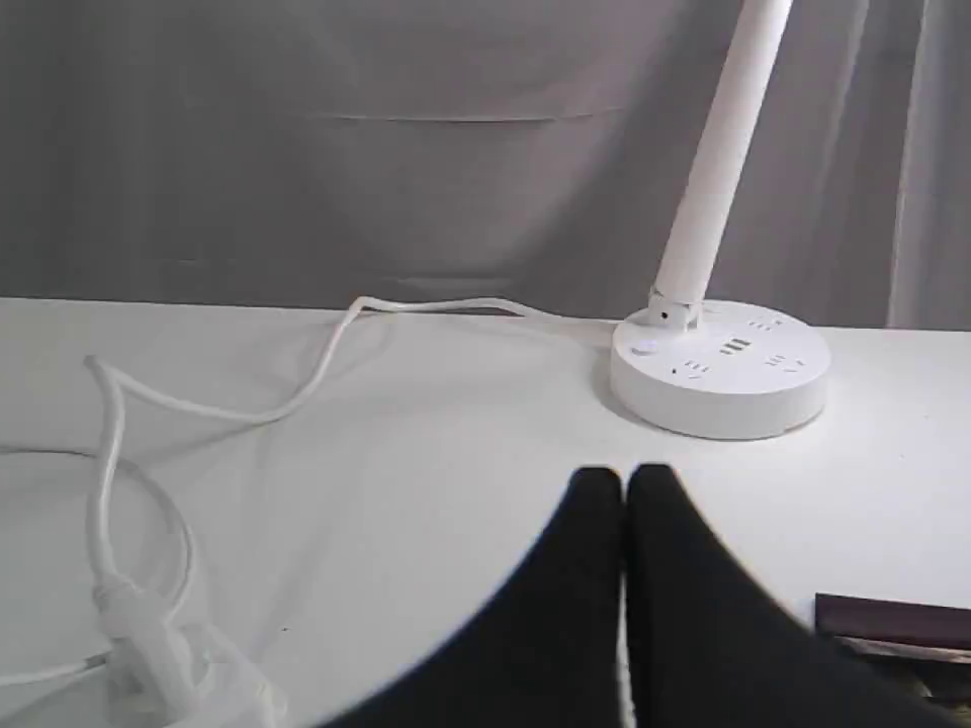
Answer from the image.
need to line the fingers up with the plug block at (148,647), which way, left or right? left
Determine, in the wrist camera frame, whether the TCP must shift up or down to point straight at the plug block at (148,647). down
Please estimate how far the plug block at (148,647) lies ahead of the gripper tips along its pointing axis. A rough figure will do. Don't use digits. one hundred fifty-four millimetres
